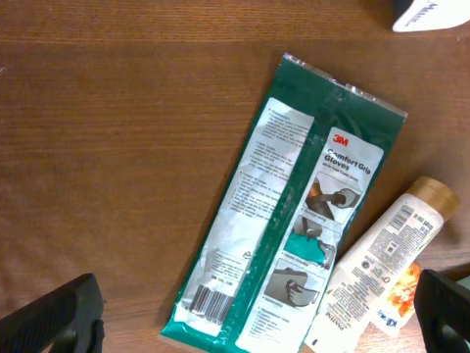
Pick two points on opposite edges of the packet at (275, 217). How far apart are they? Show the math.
Physical size ≈ 12.3 cm
Edges: (224, 194), (337, 246)
Size in the image = √((337 - 224)² + (246 - 194)²) = 124 px
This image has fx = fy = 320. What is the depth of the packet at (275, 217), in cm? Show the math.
Depth = focal length × physical size / size in the image = 320 × 12.3 / 124 = 31.7 cm
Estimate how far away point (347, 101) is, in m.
0.321
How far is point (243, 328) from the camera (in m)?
0.316
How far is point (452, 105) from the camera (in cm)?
36.3
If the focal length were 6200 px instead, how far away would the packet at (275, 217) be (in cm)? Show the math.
Depth = focal length × physical size / size in the image = 6200 × 12.3 / 124 = 615.0 cm
